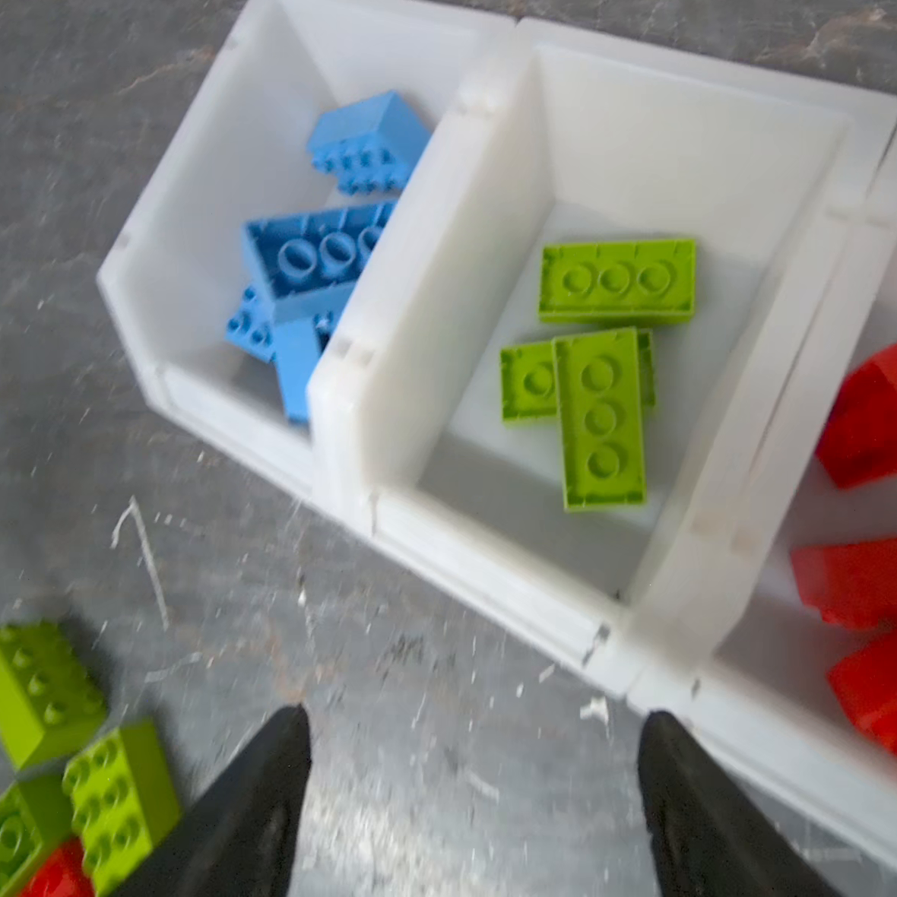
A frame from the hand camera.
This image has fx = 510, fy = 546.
If crop_x is updated from the lime green brick seen at column 119, row 784's center x to the blue brick seen at column 367, row 141's center x, does the crop move toward the left or right?

right

If the photo is rotated 90 degrees clockwise, which ends up farther right: the blue brick seen at column 367, row 141 or the lime green brick seen at column 119, row 784?

the blue brick

Horizontally in the camera view, the space between the lime green brick seen at column 119, row 784 and the blue brick seen at column 367, row 141 lies on which side of the blue brick seen at column 367, row 141, left or right?

left

